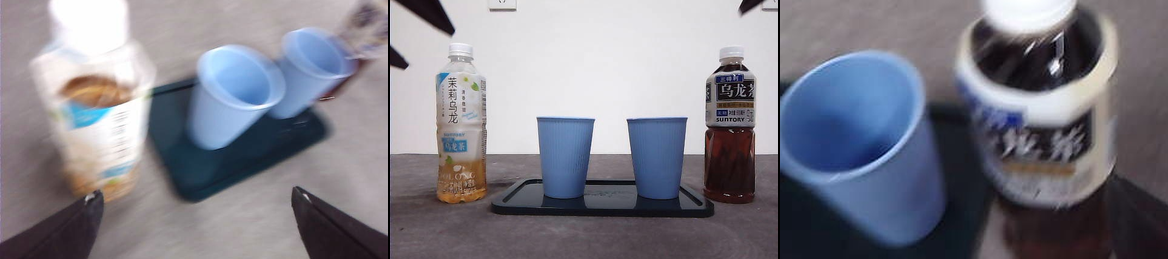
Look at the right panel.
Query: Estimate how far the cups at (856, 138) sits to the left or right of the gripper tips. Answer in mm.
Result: Looks like 51 millimeters to the left.
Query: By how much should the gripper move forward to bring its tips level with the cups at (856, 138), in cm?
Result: 19.8 centimeters forward.
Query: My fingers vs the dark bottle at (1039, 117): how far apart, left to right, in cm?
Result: From here, 3.5 centimeters to the right.
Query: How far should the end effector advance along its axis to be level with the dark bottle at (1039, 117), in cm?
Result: Approximately 6.5 centimeters.
